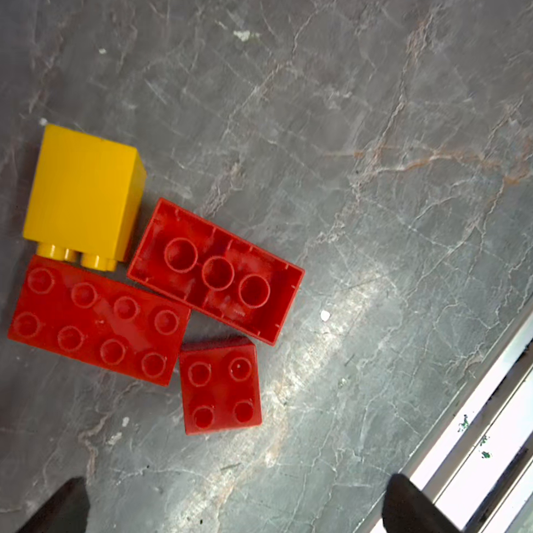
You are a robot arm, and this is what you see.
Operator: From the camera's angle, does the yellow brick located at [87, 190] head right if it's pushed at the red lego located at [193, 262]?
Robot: yes
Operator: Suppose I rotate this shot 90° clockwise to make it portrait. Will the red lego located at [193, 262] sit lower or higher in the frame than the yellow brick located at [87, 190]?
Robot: lower
